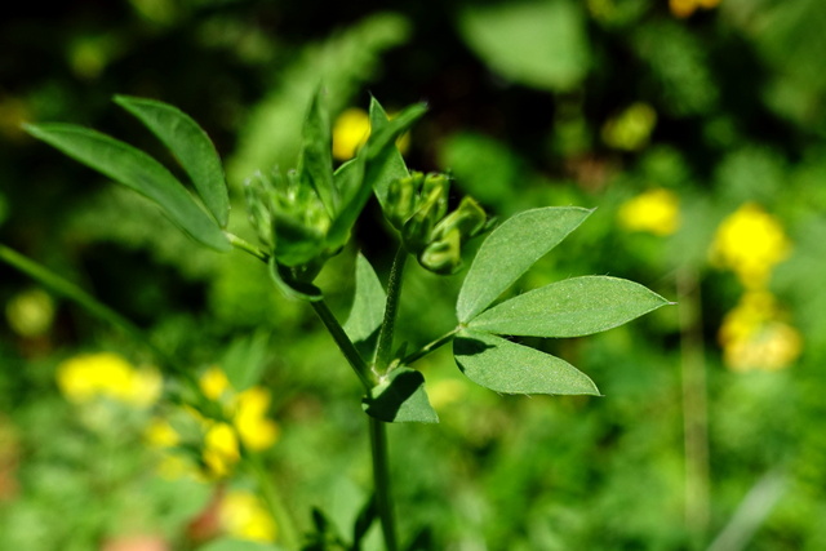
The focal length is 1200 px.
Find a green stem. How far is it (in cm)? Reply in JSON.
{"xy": [390, 311], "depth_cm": 11.1}
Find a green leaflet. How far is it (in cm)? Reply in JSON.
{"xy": [569, 307], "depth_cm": 11.0}
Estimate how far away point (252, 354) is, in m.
0.157
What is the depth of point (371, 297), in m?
0.127
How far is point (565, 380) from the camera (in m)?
0.104
